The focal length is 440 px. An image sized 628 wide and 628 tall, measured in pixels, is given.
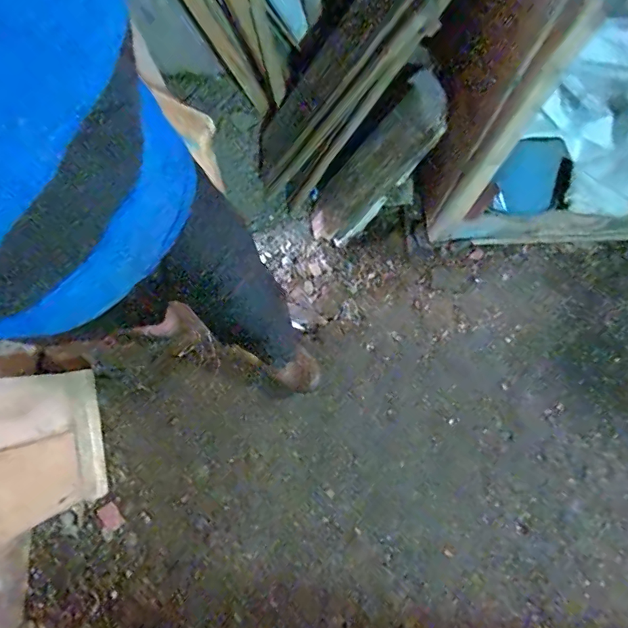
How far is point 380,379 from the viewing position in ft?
4.042

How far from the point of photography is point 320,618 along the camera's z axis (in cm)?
107.3

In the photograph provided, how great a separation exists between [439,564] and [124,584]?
31.77 inches

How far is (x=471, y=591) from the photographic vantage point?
3.605 ft

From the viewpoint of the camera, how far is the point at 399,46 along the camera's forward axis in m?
1.017

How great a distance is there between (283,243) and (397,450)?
72.8 centimetres

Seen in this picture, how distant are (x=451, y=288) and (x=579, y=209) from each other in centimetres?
43.7

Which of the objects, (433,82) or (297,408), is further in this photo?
(297,408)

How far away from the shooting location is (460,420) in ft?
4.021

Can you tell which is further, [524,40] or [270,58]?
[270,58]

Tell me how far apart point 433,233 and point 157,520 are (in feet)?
3.580

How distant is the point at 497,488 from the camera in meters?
1.176

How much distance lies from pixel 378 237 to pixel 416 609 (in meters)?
1.012

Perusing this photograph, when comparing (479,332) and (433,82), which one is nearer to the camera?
(433,82)

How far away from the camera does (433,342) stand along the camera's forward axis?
125.8cm

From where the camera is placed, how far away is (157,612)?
1.102 m

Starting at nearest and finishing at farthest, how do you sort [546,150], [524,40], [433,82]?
[524,40]
[433,82]
[546,150]

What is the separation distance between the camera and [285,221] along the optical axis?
1.429 meters

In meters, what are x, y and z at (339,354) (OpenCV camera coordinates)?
(0.076, 0.117, 1.262)

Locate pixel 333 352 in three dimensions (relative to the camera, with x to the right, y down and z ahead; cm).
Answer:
(5.7, 11.2, 126.5)

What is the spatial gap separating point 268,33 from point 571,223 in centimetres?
102.6

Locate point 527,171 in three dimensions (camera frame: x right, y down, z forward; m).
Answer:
(0.616, -0.409, 1.251)

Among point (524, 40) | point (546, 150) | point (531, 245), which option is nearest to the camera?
point (524, 40)
